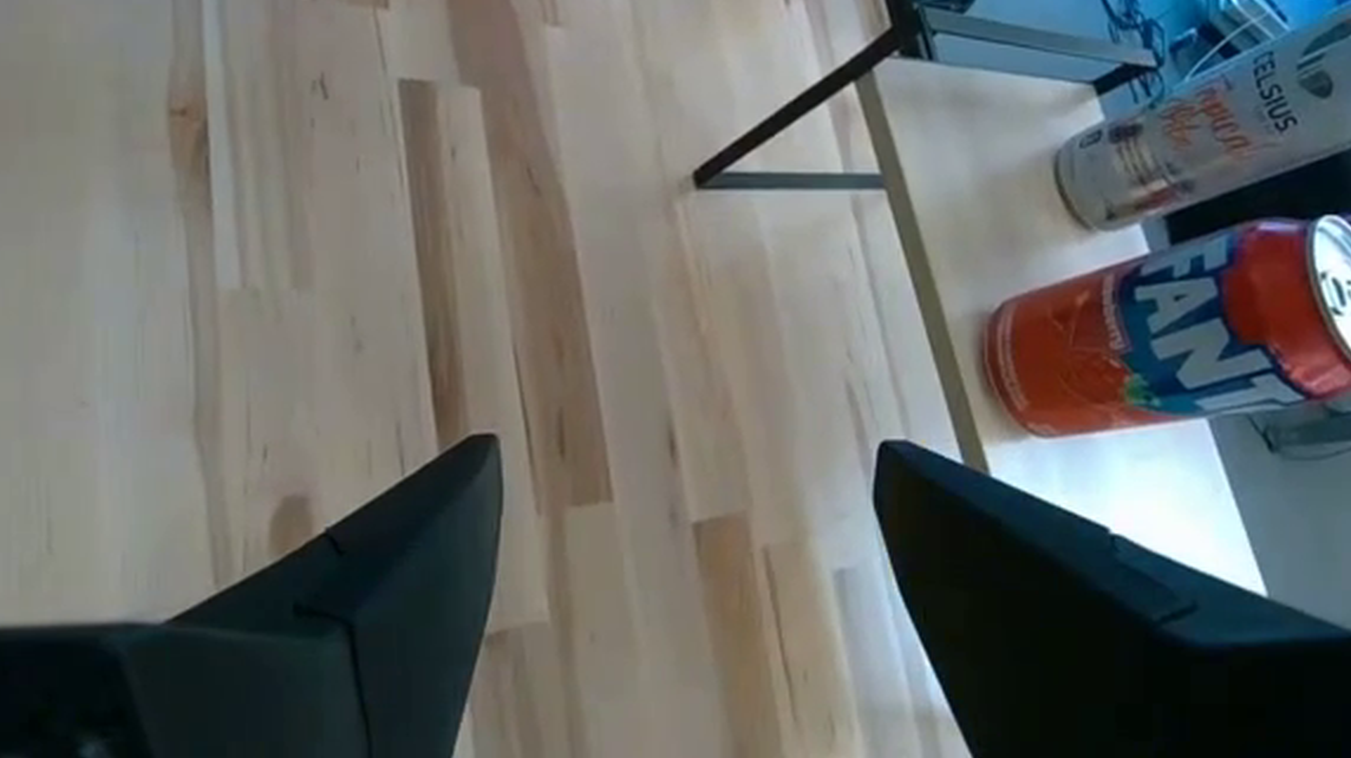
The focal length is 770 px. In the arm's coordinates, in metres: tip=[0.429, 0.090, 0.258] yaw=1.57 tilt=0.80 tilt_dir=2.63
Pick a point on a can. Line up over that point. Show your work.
Can: pixel (1281, 109)
Where the gripper would land: (385, 546)
Error right in the image ≈ 0.308 m
Error up in the image ≈ 0.175 m
Image right, in the arm's axes = (cos(yaw), sin(yaw)) = (cos(1.57), sin(1.57)) = (0.001, 1.000)
Image up, in the arm's axes = (-sin(yaw), cos(yaw)) = (-1.000, 0.001)
Move = error right × image right + error up × image up = 0.308 × (0.001, 1.000) + 0.175 × (-1.000, 0.001) = (-0.175, 0.308) m
New position = tip + move = (0.429, 0.090) + (-0.175, 0.308) = (0.254, 0.398) m
Length of the move = √((-0.175)² + 0.308²) = 0.354 m
Already lined up (within 0.02 m)? 0.354 ≥ 0.02, so no
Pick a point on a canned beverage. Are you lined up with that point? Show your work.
Canned beverage: pixel (1224, 324)
Where the gripper would land: (385, 546)
Error right in the image ≈ 0.221 m
Error up in the image ≈ 0.066 m
Image right, in the arm's axes = (cos(yaw), sin(yaw)) = (cos(1.57), sin(1.57)) = (0.001, 1.000)
Image up, in the arm's axes = (-sin(yaw), cos(yaw)) = (-1.000, 0.001)
Move = error right × image right + error up × image up = 0.221 × (0.001, 1.000) + 0.066 × (-1.000, 0.001) = (-0.066, 0.221) m
New position = tip + move = (0.429, 0.090) + (-0.066, 0.221) = (0.363, 0.311) m
Length of the move = √((-0.066)² + 0.221²) = 0.231 m
Lined up (within 0.02 m)? 0.231 ≥ 0.02, so no
